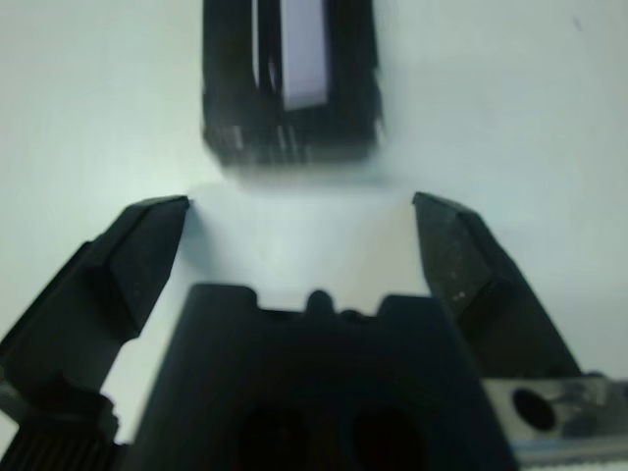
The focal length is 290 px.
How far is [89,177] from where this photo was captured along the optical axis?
118 mm

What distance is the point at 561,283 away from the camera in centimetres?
13.1

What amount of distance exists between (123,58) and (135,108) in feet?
0.075

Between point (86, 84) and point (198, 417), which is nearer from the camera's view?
point (198, 417)

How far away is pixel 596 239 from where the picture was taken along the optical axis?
13.4 cm

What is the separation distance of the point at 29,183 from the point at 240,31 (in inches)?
4.13

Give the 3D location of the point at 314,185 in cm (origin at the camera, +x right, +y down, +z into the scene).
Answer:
(0.6, -2.2, 12.6)

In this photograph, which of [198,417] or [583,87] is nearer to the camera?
[198,417]

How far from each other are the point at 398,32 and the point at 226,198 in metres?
0.110

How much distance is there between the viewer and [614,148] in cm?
13.6

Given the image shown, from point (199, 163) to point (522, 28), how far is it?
16.7 centimetres

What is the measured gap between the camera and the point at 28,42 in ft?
0.391

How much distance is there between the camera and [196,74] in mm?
124

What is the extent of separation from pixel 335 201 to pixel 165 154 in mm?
74

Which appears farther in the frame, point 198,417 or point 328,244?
point 328,244

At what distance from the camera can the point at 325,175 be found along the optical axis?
0.126 meters

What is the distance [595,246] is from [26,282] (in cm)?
25.0

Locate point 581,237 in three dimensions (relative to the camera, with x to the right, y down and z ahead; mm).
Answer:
(132, 0, 133)

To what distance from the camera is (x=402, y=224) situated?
0.128 m

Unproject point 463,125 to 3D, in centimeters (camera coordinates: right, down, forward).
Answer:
(7.5, -5.2, 13.2)

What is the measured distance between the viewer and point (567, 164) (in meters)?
0.134
